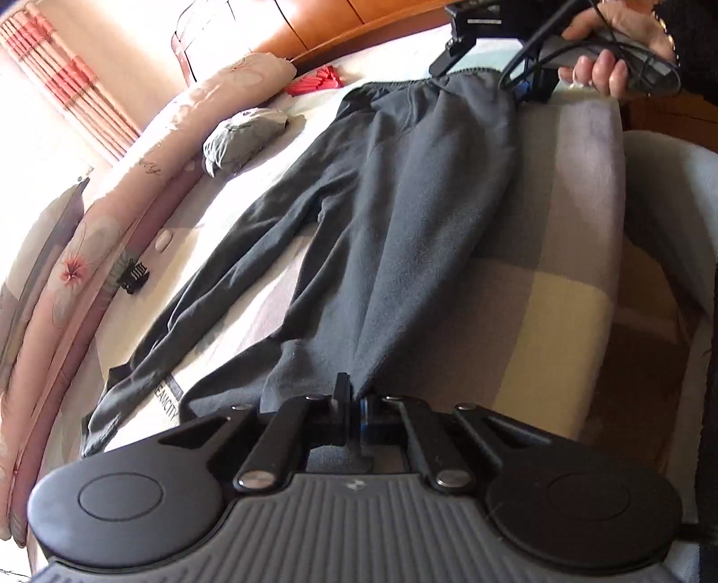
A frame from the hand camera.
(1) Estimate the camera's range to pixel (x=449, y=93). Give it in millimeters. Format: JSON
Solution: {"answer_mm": 291}
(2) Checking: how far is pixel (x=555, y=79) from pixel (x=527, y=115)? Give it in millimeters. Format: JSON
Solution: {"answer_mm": 60}
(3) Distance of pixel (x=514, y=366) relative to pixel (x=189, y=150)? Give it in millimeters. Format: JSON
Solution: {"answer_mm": 897}
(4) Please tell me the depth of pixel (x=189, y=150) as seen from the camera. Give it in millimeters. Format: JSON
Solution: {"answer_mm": 742}
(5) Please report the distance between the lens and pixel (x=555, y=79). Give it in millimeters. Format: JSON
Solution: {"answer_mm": 229}
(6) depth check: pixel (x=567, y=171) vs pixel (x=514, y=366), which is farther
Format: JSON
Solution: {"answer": "pixel (x=567, y=171)"}
